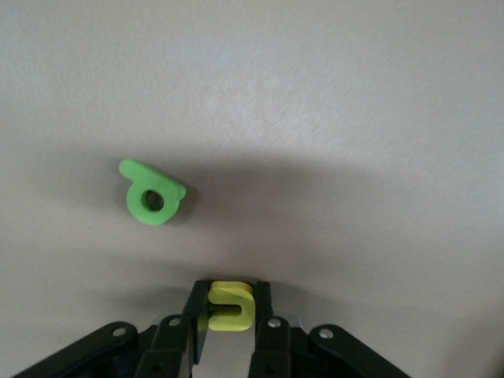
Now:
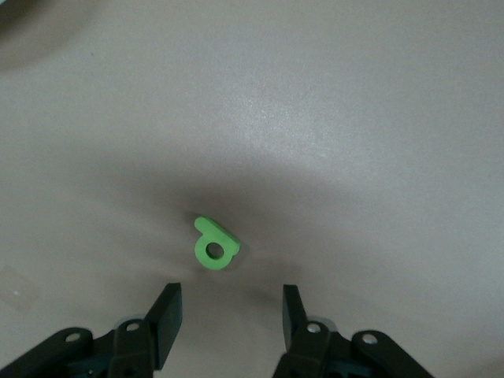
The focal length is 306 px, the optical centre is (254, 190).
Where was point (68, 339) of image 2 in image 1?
on the gripper
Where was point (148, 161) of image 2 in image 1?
[50, 101]
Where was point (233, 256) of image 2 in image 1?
[179, 205]
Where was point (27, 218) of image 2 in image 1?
out of view
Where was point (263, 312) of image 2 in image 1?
[230, 271]
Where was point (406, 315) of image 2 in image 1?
[412, 246]
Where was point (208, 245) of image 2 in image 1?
[142, 194]
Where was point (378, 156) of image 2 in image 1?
[342, 43]
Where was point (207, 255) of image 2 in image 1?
[143, 207]
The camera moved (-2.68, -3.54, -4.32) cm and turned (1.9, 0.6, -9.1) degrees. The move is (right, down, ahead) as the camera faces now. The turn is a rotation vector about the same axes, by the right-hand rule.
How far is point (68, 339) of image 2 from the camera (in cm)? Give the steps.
Match in image 1: it moves with the camera, so can't triangulate
Estimated depth ≈ 10.5 cm
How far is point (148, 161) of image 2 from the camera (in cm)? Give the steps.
Match in image 1: (50, 101)
Lens distortion: small
Corrected for the turn = (50, 101) rotated by (-1.9, -0.6, 9.1) degrees = (63, 80)
Parallax in x = 63 - 148 = -85 px
Pixels from centre = 63 - 254 = -191 px
Depth = (focal length * move right - pixels from centre * move ahead) / parallax = (306 * (-2.68) - (-191) * (-4.32)) / (-85) = (-820.08 - 825.12) / (-85) = -1645.2 / (-85) = 19.4 cm
